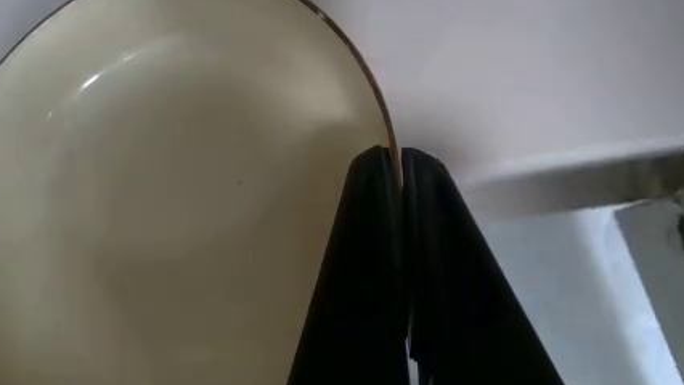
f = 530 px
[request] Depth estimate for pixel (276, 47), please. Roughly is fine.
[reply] approximately 15 centimetres
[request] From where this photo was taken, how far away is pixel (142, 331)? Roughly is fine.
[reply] approximately 16 centimetres
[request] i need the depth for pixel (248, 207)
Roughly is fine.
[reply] approximately 16 centimetres
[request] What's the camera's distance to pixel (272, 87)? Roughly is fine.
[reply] approximately 15 centimetres
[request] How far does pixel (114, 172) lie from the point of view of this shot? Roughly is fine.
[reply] approximately 17 centimetres
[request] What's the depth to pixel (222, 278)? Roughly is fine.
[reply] approximately 16 centimetres
